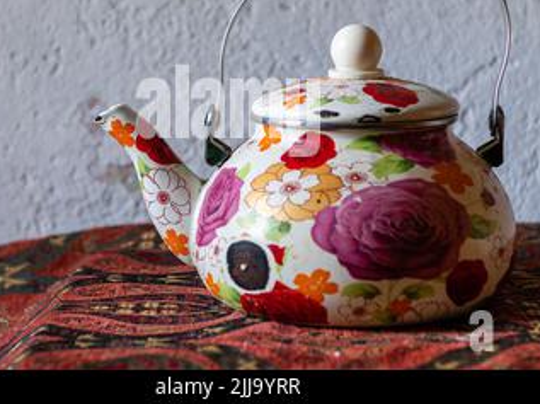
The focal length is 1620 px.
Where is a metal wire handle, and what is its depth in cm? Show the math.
Position in the image: (494, 116)
Opposite edges: (222, 82), (505, 72)
Size in the image = √((505 - 222)² + (82 - 72)²) = 283 px
Physical size ≈ 16.9 cm
Distance = focal length × physical size / size in the image = 1620 × 16.9 / 283 = 96.7 cm
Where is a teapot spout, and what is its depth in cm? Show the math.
Position in the image: (157, 176)
Opposite edges: (120, 104), (191, 265)
Size in the image = √((191 - 120)² + (265 - 104)²) = 176 px
Physical size ≈ 10.5 cm
Distance = focal length × physical size / size in the image = 1620 × 10.5 / 176 = 96.6 cm
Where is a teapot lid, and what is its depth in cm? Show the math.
Position in the image: (355, 92)
Opposite edges: (252, 104), (455, 99)
Size in the image = √((455 - 252)² + (104 - 99)²) = 203 px
Physical size ≈ 11.3 cm
Distance = focal length × physical size / size in the image = 1620 × 11.3 / 203 = 90.2 cm
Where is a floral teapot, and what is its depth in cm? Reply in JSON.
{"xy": [341, 171], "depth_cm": 88.2}
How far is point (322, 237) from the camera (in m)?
0.868
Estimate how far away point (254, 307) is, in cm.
90.0
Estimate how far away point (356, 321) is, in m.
0.874
